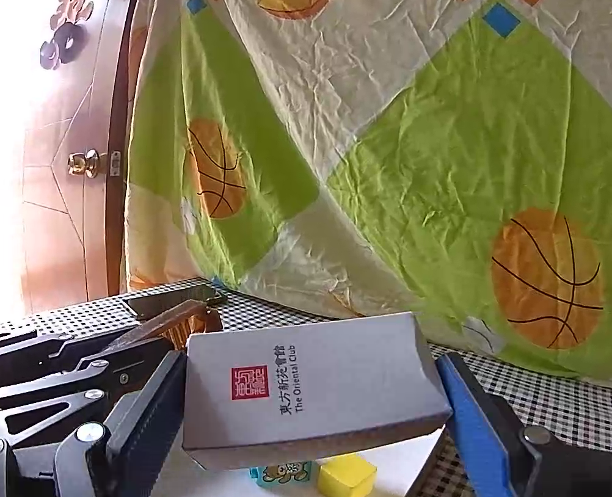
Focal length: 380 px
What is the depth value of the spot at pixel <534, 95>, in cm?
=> About 34.7cm
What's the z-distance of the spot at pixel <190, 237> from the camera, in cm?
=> About 65.8cm
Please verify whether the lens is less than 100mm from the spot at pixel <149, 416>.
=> Yes
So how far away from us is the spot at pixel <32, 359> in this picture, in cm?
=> About 14.1cm
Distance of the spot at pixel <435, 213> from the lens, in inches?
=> About 17.0in
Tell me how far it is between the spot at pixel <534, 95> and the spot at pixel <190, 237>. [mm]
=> About 584mm
